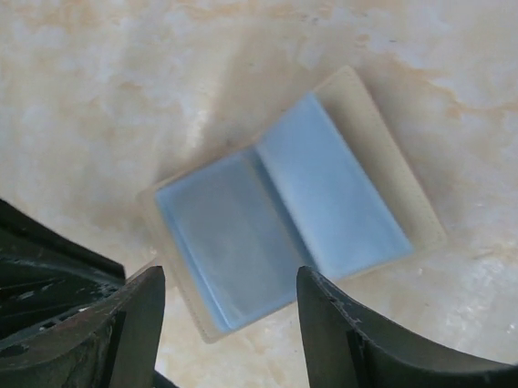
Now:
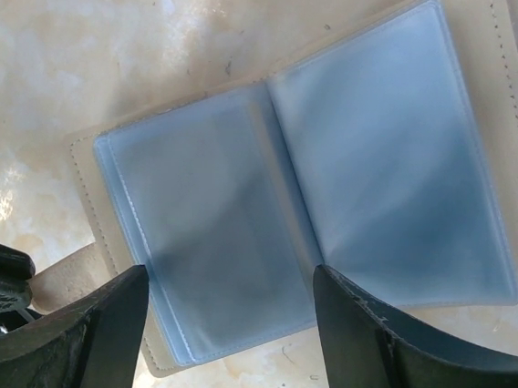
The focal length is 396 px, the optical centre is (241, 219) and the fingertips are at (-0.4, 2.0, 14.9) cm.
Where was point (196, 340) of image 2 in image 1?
[231, 313]
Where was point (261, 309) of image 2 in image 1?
[269, 283]
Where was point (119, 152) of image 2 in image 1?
[171, 197]
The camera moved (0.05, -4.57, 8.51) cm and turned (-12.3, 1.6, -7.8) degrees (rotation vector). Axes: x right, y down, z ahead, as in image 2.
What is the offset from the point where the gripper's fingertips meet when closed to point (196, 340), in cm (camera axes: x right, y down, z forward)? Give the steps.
Same point in image 1: (231, 313)
Lens distortion: small
With the camera's turn undone = (231, 313) rotated by (12.3, -1.6, 7.8) degrees = (214, 224)
Parallax in y = 224 - 340 = -116 px
Pixels from centre = 224 - 219 = 5 px
Depth = (focal length · move down - pixels from centre · move ahead) / parallax = (396 · (-4.57) - 5 · 8.51) / (-116) = (-1809.72 - 42.55) / (-116) = -1852.27 / (-116) = 16.0 cm
Right of the camera = (x - centre x) · depth / focal length = (196 - 241) · 16.0 / 396 = -1.8 cm
Down from the camera = (y - centre y) · depth / focal length = (340 - 219) · 16.0 / 396 = 4.9 cm
Offset = (right, down, depth) - fingertips = (-1.8, 4.9, 16.0) - (-0.4, 2.0, 14.9) = (-1.4, 2.9, 1.1) cm
Is that point where the fingertips would close? no
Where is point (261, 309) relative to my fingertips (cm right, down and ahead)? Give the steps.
Same point in image 1: (269, 283)
Lens distortion: small
With the camera's turn undone = (269, 283) rotated by (12.3, -1.6, 7.8) degrees = (255, 200)
Parallax in y = 200 - 309 = -109 px
Pixels from centre = 200 - 219 = -19 px
Depth = (focal length · move down - pixels from centre · move ahead) / parallax = (396 · (-4.57) - (-19) · 8.51) / (-109) = (-1809.72 - (-161.69)) / (-109) = -1648.03 / (-109) = 15.1 cm
Right of the camera = (x - centre x) · depth / focal length = (261 - 241) · 15.1 / 396 = 0.8 cm
Down from the camera = (y - centre y) · depth / focal length = (309 - 219) · 15.1 / 396 = 3.4 cm
Offset = (right, down, depth) - fingertips = (0.8, 3.4, 15.1) - (-0.4, 2.0, 14.9) = (1.2, 1.4, 0.2) cm
Is that point where the fingertips would close? maybe
